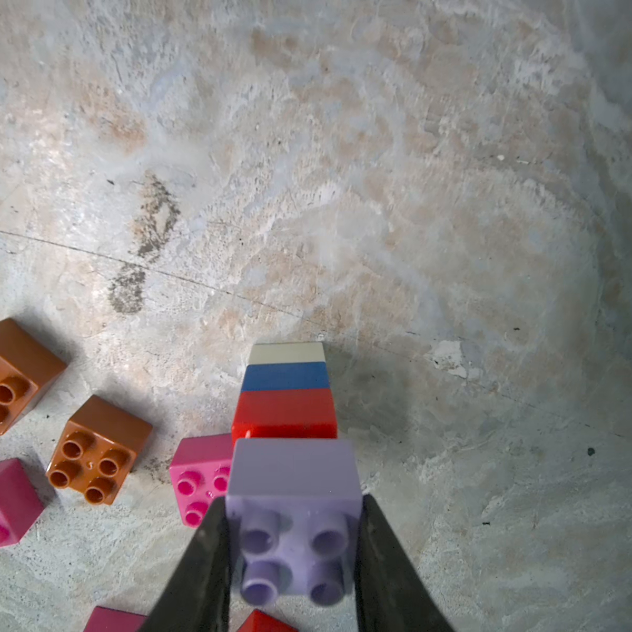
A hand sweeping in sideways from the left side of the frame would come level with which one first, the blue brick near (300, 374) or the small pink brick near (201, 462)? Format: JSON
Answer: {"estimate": "the small pink brick"}
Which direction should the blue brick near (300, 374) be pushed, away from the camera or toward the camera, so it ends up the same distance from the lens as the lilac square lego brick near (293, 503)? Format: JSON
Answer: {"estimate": "toward the camera"}
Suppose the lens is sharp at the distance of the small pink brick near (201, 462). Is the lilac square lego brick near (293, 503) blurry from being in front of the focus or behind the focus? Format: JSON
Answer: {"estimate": "in front of the focus"}
